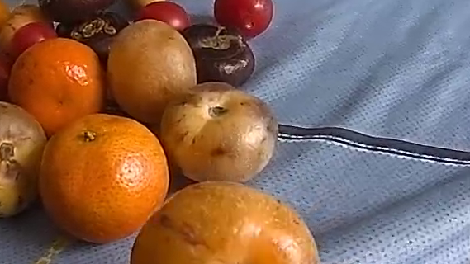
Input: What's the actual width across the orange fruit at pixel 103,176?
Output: about 45mm
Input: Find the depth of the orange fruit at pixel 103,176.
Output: about 164mm
